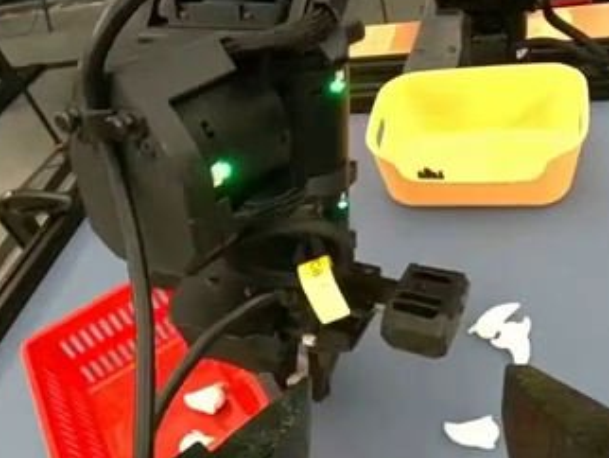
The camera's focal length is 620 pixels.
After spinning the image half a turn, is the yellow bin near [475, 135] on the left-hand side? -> yes
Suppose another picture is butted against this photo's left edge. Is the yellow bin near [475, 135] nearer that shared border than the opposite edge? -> no
